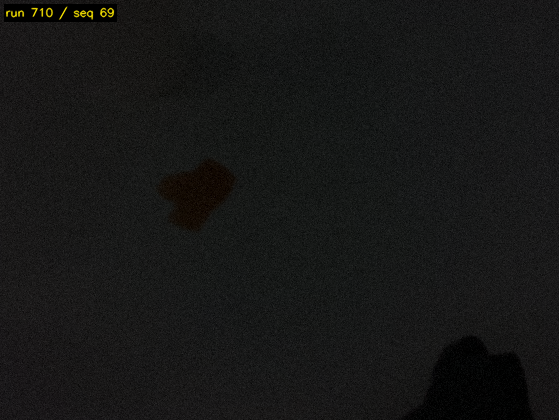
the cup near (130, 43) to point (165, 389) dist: 20 centimetres
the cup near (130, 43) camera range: 33 centimetres
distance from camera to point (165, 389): 24 centimetres
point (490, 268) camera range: 27 centimetres
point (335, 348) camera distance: 24 centimetres
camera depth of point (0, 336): 26 centimetres
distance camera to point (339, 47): 39 centimetres
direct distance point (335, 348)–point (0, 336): 15 centimetres
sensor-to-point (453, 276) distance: 27 centimetres
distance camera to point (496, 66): 36 centimetres
